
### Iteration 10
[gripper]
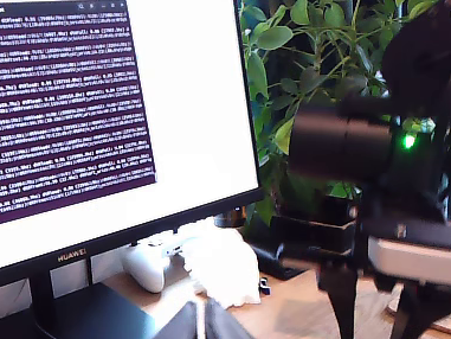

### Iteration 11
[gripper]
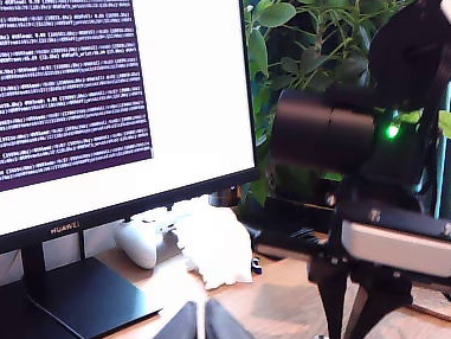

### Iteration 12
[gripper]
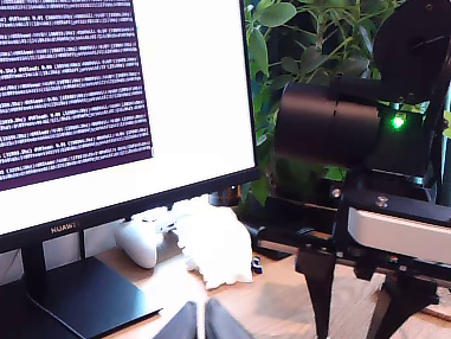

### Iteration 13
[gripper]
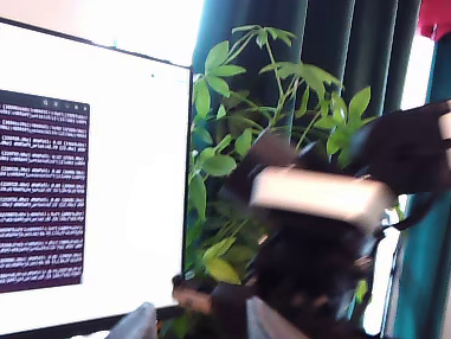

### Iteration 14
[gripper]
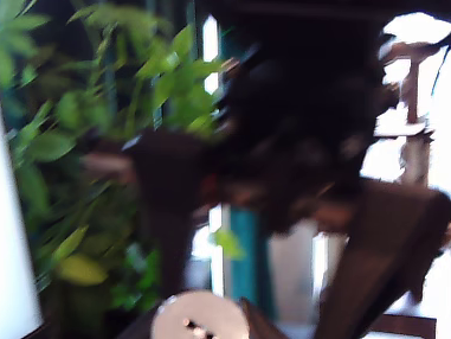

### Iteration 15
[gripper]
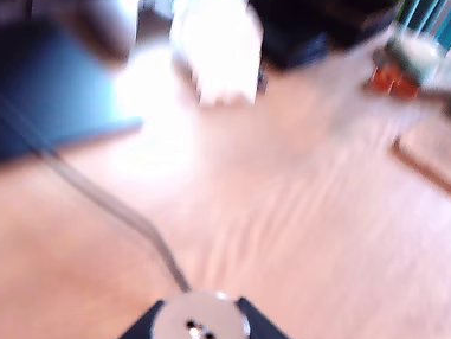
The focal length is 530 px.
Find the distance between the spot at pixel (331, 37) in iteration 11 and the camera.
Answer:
33 inches.
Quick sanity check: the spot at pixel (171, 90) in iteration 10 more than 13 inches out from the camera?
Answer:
Yep.
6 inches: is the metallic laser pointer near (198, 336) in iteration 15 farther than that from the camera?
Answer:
Nope.
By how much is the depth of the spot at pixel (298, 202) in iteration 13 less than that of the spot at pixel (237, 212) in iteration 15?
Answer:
3 inches.
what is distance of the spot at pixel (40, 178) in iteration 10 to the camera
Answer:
20 inches.
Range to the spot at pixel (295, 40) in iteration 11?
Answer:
34 inches.
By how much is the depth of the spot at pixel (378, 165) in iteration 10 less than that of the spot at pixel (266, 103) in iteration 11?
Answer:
16 inches.
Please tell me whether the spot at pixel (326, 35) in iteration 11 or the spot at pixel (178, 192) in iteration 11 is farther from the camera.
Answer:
The spot at pixel (326, 35) in iteration 11.
